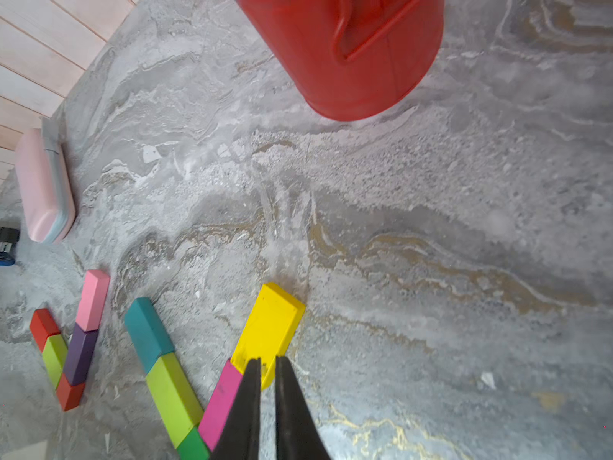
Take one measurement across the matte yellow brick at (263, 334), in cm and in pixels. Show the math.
True size ~ 3.3 cm
Opposite edges: (245, 326), (289, 346)
Apparent size = sqrt((289 - 245)**2 + (346 - 326)**2) = 48 px
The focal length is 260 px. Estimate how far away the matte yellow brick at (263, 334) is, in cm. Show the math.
Distance from the camera = focal length * true size / apparent size = 260 * 3.3 / 48 = 17.9 cm
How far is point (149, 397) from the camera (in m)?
0.250
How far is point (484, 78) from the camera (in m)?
0.139
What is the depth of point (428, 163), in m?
0.149
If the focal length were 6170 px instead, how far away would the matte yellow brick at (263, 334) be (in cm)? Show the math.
Distance from the camera = focal length * true size / apparent size = 6170 * 3.3 / 48 = 424.2 cm
